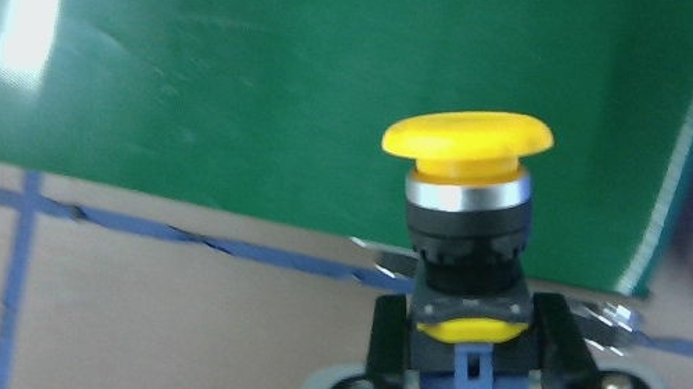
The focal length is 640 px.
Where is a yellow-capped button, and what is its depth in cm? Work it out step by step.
Location: (456, 148)
Edges: (383, 147), (549, 147)
Size in pixels = 549 - 383 = 166 px
True size ≈ 3.9 cm
Depth = focal length * true size / size in pixels = 640 * 3.9 / 166 = 15.0 cm
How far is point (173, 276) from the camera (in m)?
0.354
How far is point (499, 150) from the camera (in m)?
0.142
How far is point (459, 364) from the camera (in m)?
0.137
